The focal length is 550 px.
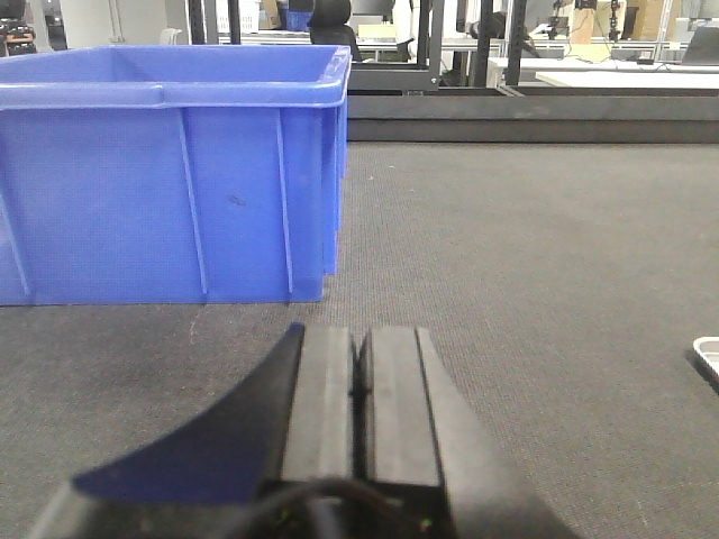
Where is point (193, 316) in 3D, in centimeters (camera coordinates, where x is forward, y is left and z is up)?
(41.8, 11.5, -5.3)

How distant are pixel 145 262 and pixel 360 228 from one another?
0.245m

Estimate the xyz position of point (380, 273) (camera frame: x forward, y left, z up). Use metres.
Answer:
(0.494, -0.030, -0.025)

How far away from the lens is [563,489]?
274mm

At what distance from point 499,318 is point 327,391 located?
0.356 meters

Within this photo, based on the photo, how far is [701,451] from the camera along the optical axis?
29.9cm

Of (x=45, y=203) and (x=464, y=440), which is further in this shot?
(x=45, y=203)

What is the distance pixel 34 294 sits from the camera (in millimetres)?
428

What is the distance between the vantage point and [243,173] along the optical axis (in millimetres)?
389

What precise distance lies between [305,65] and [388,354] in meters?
0.718

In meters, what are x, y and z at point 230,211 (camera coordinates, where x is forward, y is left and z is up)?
(0.401, 0.084, 0.024)

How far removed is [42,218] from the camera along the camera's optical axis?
40.0 cm

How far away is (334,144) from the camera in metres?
0.405

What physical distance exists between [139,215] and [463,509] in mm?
377

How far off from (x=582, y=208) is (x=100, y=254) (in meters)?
0.531

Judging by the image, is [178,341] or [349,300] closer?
[178,341]

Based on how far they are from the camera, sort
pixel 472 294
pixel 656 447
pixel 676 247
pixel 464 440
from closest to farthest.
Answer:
1. pixel 464 440
2. pixel 656 447
3. pixel 472 294
4. pixel 676 247

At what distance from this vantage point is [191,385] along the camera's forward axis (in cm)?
34.2

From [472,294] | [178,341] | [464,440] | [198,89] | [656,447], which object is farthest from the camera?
[472,294]

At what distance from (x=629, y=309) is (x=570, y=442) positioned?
182mm

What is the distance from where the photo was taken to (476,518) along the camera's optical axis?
0.063 m

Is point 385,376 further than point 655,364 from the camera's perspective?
No

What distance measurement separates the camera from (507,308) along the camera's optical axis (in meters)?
0.441
